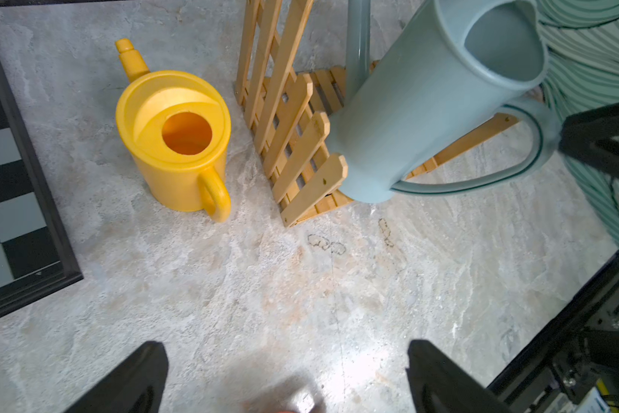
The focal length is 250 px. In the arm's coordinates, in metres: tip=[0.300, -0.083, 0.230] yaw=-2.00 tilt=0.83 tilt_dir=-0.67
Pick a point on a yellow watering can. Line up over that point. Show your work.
Yellow watering can: at (172, 111)
Going straight down, the gripper lands at: (239, 318)
Error right in the image ≈ -0.078 m
Error up in the image ≈ 0.166 m
Image right, in the arm's axes = (cos(yaw), sin(yaw)) = (cos(-2.00), sin(-2.00)) = (-0.416, -0.909)
Image up, in the arm's axes = (-sin(yaw), cos(yaw)) = (0.909, -0.416)
Move = error right * image right + error up * image up = -0.078 * (-0.416, -0.909) + 0.166 * (0.909, -0.416) = (0.183, 0.002) m
Goal = tip + move = (0.300, -0.083) + (0.183, 0.002) = (0.483, -0.081) m
Length of the move = sqrt(0.183^2 + 0.002^2) = 0.183 m
Lined up before moving (within 0.02 m)? 0.183 >= 0.02, so no
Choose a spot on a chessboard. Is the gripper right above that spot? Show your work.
Chessboard: at (0, 244)
Going straight down, the gripper lands at: (239, 318)
Error right in the image ≈ -0.224 m
Error up in the image ≈ 0.065 m
Image right, in the arm's axes = (cos(yaw), sin(yaw)) = (cos(-2.00), sin(-2.00)) = (-0.416, -0.909)
Image up, in the arm's axes = (-sin(yaw), cos(yaw)) = (0.909, -0.416)
Move = error right * image right + error up * image up = -0.224 * (-0.416, -0.909) + 0.065 * (0.909, -0.416) = (0.152, 0.177) m
Goal = tip + move = (0.300, -0.083) + (0.152, 0.177) = (0.452, 0.094) m
Length of the move = sqrt(0.152^2 + 0.177^2) = 0.233 m
Lined up (within 0.02 m)? 0.233 >= 0.02, so no
